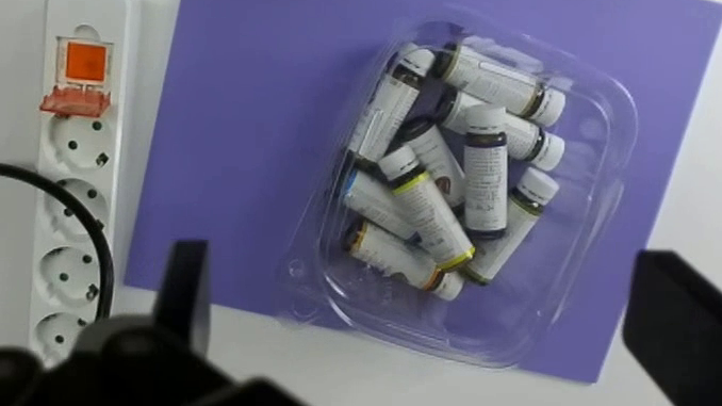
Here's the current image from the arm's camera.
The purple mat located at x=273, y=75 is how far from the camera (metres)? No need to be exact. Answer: Its depth is about 0.47 metres.
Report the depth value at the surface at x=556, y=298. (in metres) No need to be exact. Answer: The surface at x=556, y=298 sits about 0.54 metres away.
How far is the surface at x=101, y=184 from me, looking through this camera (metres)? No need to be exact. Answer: About 0.44 metres.
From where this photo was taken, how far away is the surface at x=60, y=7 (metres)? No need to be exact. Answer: It's 0.41 metres away.
